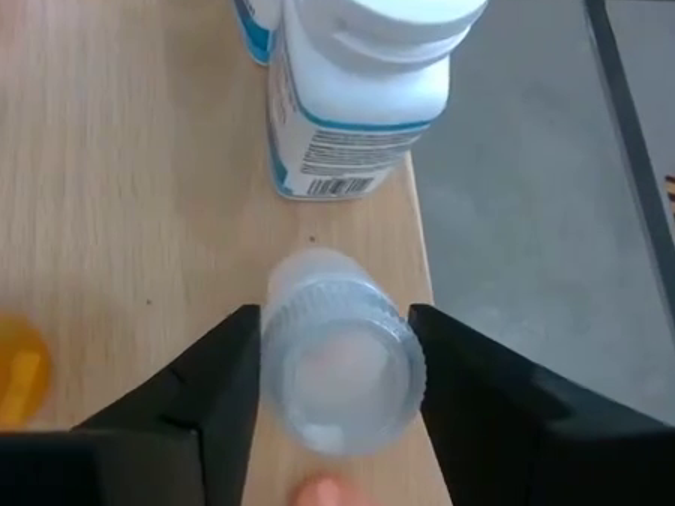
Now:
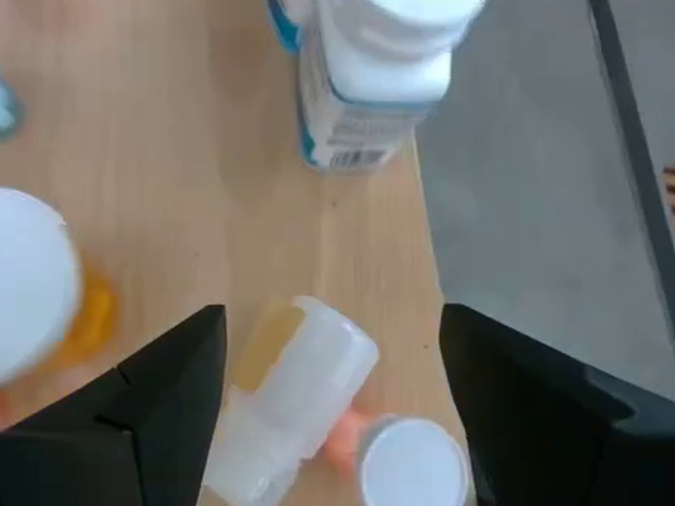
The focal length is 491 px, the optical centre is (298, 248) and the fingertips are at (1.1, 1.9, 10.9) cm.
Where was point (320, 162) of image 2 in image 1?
[295, 191]
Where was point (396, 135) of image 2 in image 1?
[385, 161]
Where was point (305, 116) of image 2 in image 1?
[275, 137]
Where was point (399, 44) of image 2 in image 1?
[386, 52]
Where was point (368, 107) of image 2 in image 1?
[348, 129]
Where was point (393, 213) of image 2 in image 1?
[383, 247]
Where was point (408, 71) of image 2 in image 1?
[397, 84]
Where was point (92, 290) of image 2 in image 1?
[18, 354]
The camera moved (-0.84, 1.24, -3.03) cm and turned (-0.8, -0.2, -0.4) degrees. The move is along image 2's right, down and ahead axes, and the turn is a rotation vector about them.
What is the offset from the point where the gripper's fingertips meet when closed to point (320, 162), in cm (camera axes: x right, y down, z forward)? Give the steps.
Same point in image 1: (295, 191)
Lens distortion: small
With the camera's turn undone = (295, 191) rotated by (0.8, 0.2, 0.4) degrees = (297, 184)
Shift in x = 297 - 320 = -23 px
Pixels from centre = 297 - 298 = -1 px
Depth = (focal length × move right - pixels from centre × move ahead) / shift = (491 × (-0.84) - (-1) × (-3.03)) / (-23) = (-412.44 - 3.03) / (-23) = -415.47 / (-23) = 18.1 cm
Right of the camera = (x - centre x) × depth / focal length = (320 - 298) × 18.1 / 491 = 0.8 cm
Down from the camera = (y - centre y) × depth / focal length = (162 - 248) × 18.1 / 491 = -3.2 cm
From the fingertips = (right, down, depth) - fingertips = (0.8, -3.2, 18.1) - (1.1, 1.9, 10.9) = (-0.3, -5.1, 7.2) cm
If I closed now, would that point be between the fingertips? no
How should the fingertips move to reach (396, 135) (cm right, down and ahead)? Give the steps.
Same point in image 1: (385, 161)
Lens distortion: small
With the camera's turn undone = (385, 161) rotated by (0.8, 0.2, 0.4) degrees = (388, 154)
Shift in y = 154 - 135 = 19 px
Pixels from centre = 154 - 248 = -94 px
Depth = (focal length × move down - pixels from centre × move ahead) / shift = (491 × 1.24 - (-94) × (-3.03)) / 19 = (608.84 - 284.82) / 19 = 324.02 / 19 = 17.1 cm
Right of the camera = (x - centre x) × depth / focal length = (396 - 298) × 17.1 / 491 = 3.4 cm
Down from the camera = (y - centre y) × depth / focal length = (135 - 248) × 17.1 / 491 = -3.9 cm
From the fingertips = (right, down, depth) - fingertips = (3.4, -3.9, 17.1) - (1.1, 1.9, 10.9) = (2.3, -5.8, 6.2) cm
If I closed now, would that point be between the fingertips? no
